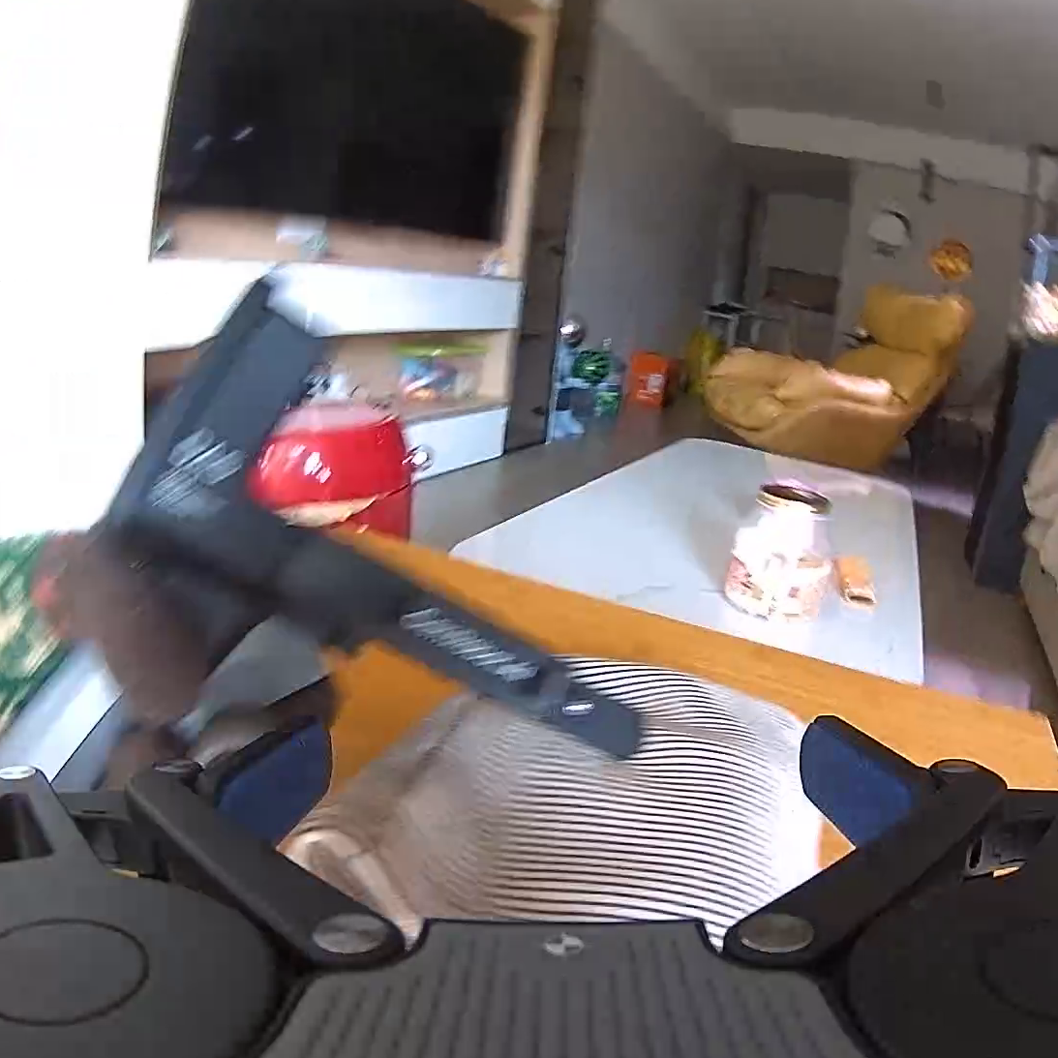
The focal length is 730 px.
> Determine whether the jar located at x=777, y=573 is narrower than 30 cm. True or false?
true
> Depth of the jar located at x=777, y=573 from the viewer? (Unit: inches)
31.2
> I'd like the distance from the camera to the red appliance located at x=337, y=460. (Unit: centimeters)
82.9
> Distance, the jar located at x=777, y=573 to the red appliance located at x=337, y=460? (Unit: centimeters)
52.9
